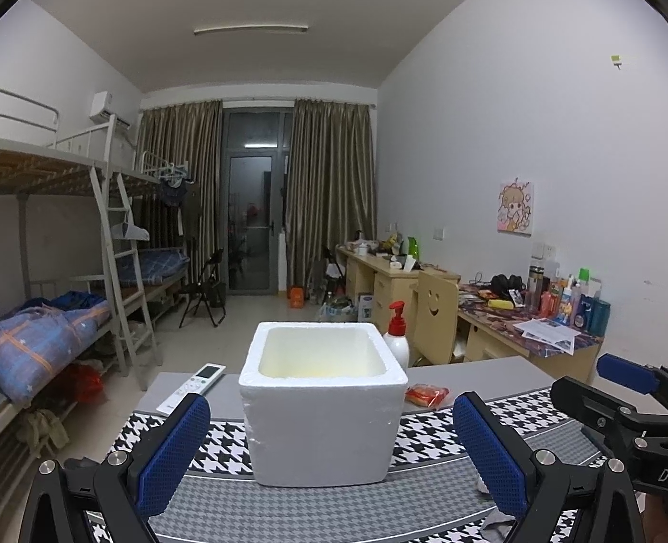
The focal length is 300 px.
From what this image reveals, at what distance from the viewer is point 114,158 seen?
266.1 cm

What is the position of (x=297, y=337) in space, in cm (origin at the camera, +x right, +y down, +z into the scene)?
(-5.2, 9.5, 41.5)

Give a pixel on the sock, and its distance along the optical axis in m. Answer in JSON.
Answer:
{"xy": [496, 526], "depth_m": 0.194}

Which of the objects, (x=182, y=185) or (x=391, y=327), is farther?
(x=182, y=185)

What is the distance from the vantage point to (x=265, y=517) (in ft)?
0.772

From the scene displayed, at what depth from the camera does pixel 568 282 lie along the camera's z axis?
3.338ft

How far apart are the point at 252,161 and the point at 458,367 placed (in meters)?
3.789

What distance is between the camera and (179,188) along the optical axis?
8.449 feet

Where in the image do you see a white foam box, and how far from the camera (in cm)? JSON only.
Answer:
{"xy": [324, 406], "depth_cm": 26.5}

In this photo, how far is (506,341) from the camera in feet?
2.699

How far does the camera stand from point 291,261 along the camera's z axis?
149.15 inches

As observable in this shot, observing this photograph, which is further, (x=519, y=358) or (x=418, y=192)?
(x=418, y=192)

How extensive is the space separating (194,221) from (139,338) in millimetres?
1947

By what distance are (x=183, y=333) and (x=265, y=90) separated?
10.546 ft

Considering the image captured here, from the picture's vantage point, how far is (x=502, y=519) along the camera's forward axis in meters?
0.192

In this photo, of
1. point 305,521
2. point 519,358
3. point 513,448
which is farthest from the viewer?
point 519,358

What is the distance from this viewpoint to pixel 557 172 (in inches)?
43.64

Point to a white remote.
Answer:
(192,390)

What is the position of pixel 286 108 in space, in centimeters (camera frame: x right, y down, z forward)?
(-62.1, -222.9, 354.2)

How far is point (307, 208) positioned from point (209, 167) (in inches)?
55.58
